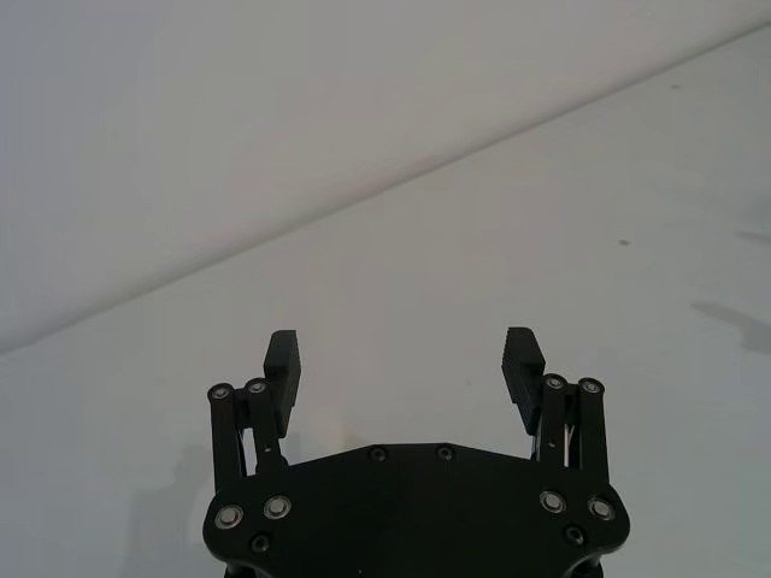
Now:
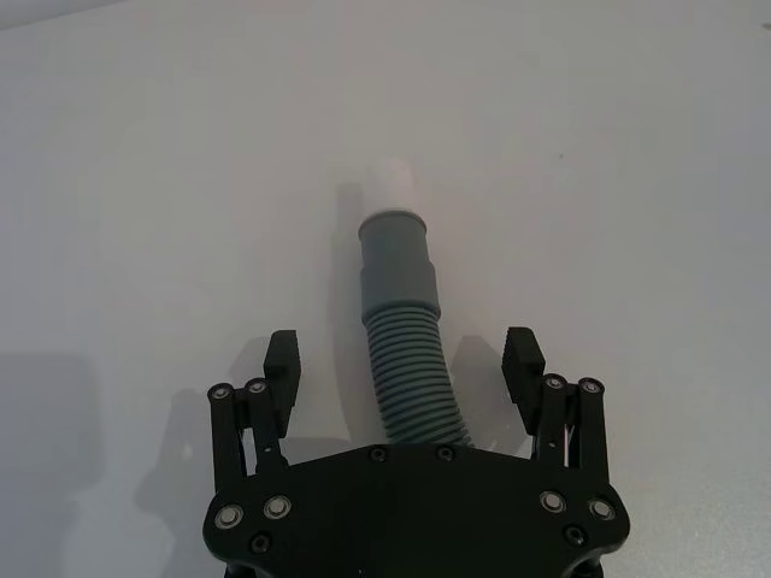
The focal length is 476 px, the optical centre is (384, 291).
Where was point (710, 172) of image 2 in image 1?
[594, 376]
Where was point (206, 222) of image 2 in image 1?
[181, 484]
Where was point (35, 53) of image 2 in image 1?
[62, 353]
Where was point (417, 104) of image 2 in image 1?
[351, 352]
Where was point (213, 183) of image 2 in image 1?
[188, 447]
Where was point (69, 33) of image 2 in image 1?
[89, 331]
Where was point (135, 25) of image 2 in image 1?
[137, 318]
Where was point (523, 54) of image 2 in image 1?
[434, 295]
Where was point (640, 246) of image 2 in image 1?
hidden
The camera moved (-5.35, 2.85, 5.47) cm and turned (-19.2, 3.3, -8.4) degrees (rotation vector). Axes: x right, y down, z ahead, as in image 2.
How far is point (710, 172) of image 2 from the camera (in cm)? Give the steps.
In image 1: (594, 376)
Lens distortion: small
Corrected for the turn = (594, 376) rotated by (19.2, -3.3, 8.4) degrees = (557, 242)
Disparity in x = 557 − 710 = -153 px
Pixels from centre = 557 − 384 = 173 px
Depth = (focal length × move right − pixels from centre × move ahead) / disparity = (476 × (-5.35) − 173 × 5.47) / (-153) = (-2546.6 − 946.31) / (-153) = -3492.91 / (-153) = 22.8 cm
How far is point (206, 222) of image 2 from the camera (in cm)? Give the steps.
In image 1: (181, 484)
Lens distortion: small
Corrected for the turn = (181, 484) rotated by (19.2, -3.3, 8.4) degrees = (148, 286)
Disparity in y = 286 − 222 = 64 px
Pixels from centre = 286 − 291 = -5 px
Depth = (focal length × move down − pixels from centre × move ahead) / disparity = (476 × 2.85 − (-5) × 5.47) / 64 = (1356.6 − (-27.35)) / 64 = 1383.95 / 64 = 21.6 cm
